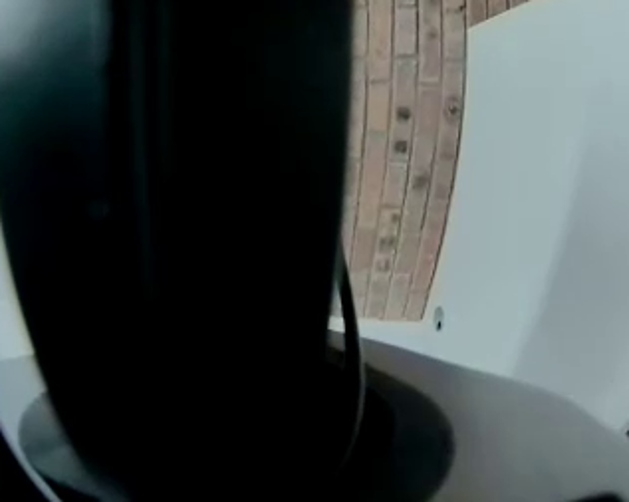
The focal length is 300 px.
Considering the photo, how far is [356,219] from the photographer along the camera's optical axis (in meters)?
1.01

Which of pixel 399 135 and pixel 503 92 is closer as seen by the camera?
pixel 503 92

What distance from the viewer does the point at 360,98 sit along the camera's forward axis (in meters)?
0.83

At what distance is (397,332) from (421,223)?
0.39 meters

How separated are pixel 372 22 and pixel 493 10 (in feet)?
1.22

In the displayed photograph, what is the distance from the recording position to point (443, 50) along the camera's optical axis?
0.76 m

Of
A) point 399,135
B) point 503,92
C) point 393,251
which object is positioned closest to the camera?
point 503,92

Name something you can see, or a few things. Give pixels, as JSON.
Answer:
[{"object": "keyboard", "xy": [175, 62]}]

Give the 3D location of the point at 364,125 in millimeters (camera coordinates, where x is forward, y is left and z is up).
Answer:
(870, -159, 361)

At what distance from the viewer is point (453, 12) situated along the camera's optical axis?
70.3cm

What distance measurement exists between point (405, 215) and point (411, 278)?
0.783 feet

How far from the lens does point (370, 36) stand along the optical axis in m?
0.75

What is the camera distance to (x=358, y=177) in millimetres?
946

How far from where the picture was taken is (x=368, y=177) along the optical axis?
94.4 cm

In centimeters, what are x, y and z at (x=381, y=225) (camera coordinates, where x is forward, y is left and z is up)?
(101.6, -21.9, 7.9)

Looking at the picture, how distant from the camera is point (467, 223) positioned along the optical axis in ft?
2.81

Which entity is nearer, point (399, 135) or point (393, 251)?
point (399, 135)

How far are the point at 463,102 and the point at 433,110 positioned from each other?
0.311 feet
